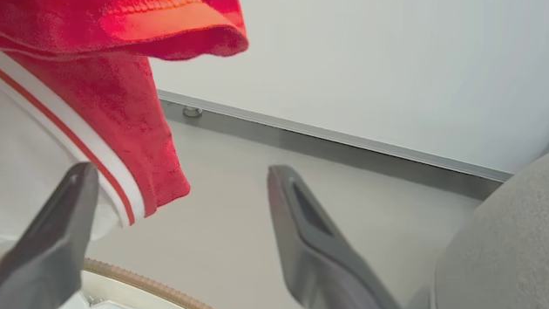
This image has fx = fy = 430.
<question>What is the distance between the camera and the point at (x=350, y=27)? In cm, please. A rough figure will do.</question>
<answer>63 cm</answer>
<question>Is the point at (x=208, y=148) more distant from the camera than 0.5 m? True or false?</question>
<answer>true</answer>
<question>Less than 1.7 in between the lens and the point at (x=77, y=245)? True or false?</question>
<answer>false</answer>
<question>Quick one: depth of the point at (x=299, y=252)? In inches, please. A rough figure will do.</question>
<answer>3 in</answer>
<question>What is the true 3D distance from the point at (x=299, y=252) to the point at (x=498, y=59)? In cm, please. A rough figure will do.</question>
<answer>63 cm</answer>
